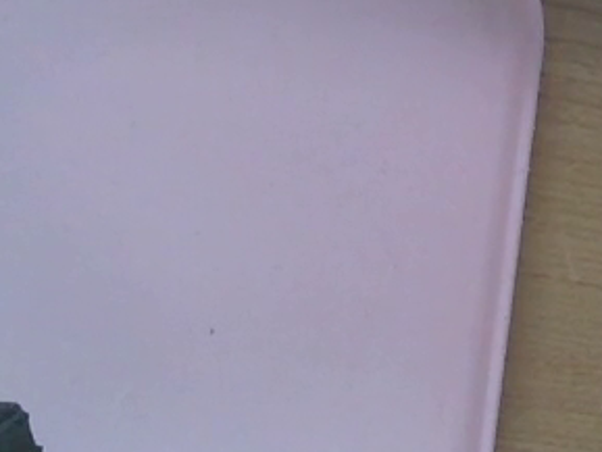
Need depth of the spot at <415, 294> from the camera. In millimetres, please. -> Around 192 mm
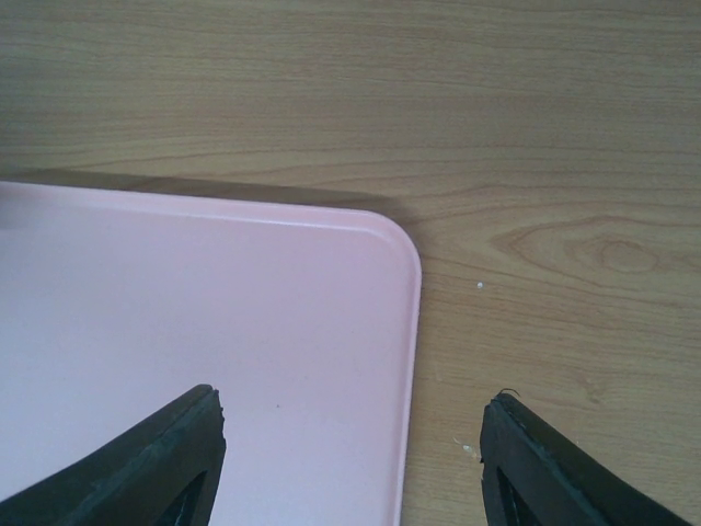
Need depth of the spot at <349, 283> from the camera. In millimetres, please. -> Around 236 mm
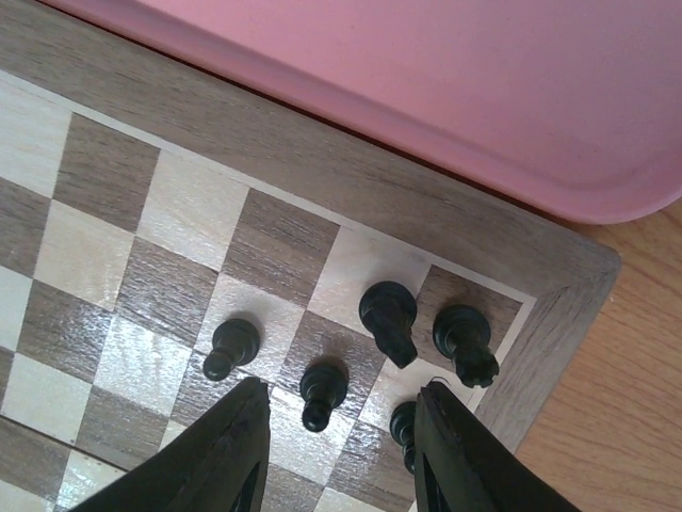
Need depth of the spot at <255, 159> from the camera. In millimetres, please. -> Around 128 mm
